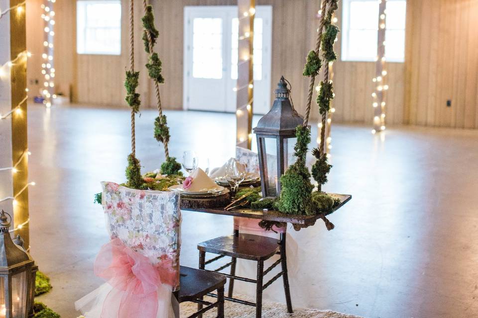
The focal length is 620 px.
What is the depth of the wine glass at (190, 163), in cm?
304.9
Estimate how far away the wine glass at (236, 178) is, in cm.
294.5
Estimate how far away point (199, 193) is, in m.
2.764
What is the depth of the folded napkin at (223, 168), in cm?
309.8
